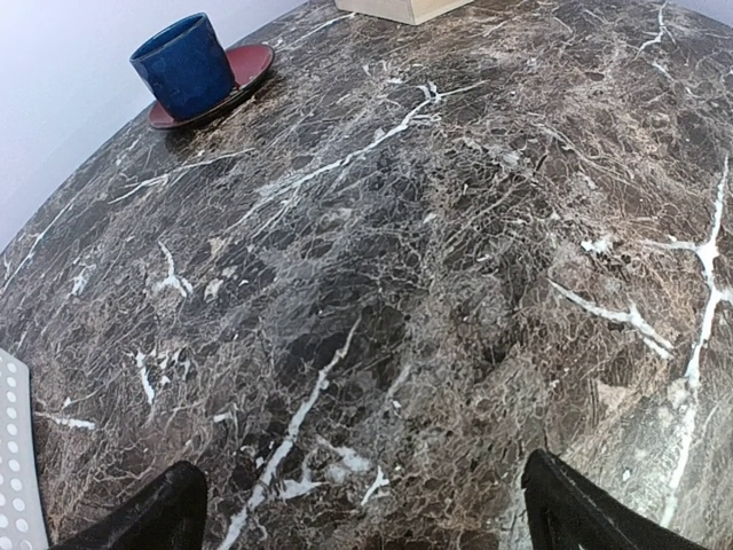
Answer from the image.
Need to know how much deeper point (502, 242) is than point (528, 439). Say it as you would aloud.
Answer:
Five centimetres
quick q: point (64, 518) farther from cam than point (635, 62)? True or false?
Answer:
False
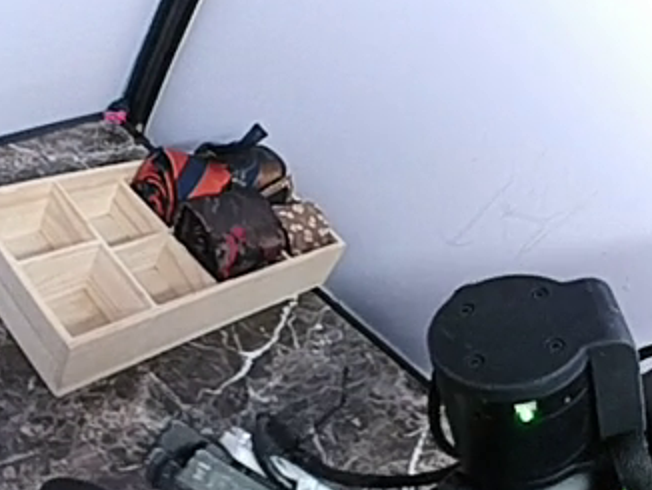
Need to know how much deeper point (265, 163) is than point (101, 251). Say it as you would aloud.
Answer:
Fourteen centimetres
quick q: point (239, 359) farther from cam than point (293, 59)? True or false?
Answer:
False
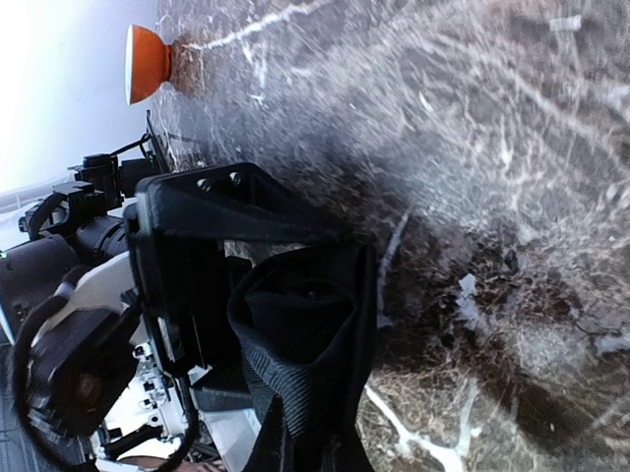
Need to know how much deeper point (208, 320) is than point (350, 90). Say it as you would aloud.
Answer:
Five centimetres
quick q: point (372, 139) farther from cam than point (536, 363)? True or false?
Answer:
True
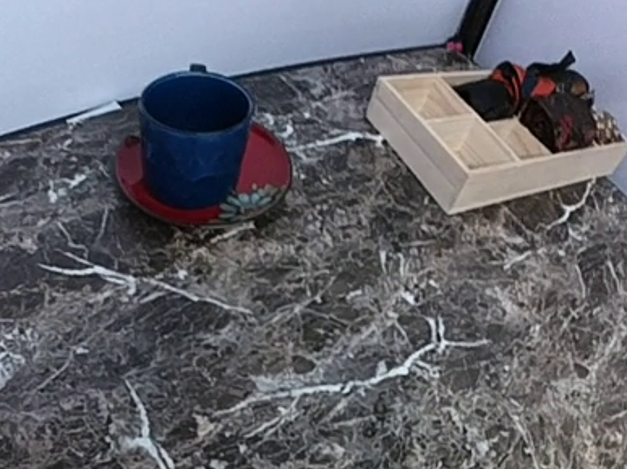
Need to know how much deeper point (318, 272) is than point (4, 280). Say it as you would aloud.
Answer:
Seven centimetres
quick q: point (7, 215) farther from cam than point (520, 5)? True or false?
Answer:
False
